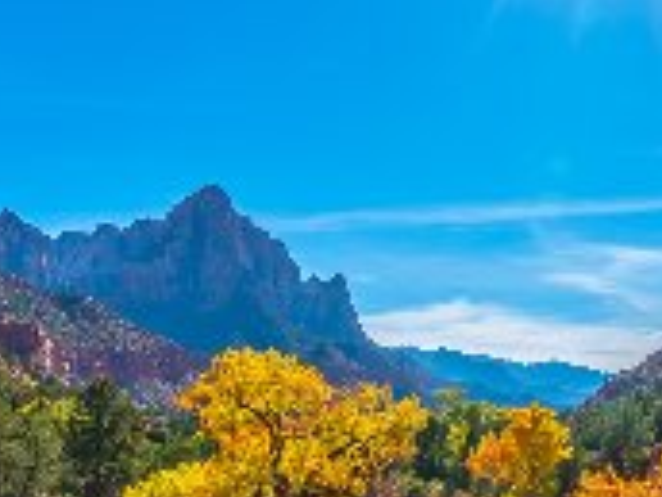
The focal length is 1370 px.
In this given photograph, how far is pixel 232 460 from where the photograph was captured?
34.8 meters

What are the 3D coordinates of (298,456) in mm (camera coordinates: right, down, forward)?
(-748, 5198, 34651)

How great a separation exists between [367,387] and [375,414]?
73 centimetres

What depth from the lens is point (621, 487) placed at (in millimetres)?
22305

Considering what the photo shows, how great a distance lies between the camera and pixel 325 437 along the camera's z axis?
3499 cm

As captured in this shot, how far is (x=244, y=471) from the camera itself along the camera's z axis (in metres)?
34.5

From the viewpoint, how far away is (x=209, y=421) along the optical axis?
1374 inches

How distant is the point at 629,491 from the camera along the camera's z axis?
2206 cm

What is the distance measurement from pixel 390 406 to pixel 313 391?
2498mm

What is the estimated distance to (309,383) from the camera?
34679 mm

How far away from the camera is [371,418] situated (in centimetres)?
3504

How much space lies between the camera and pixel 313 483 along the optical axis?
3481 centimetres

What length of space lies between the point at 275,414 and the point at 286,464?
1313 mm

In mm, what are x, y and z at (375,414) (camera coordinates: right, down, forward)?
(1197, 4295, 35652)

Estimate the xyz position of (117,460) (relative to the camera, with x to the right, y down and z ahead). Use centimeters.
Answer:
(-867, 880, 5875)
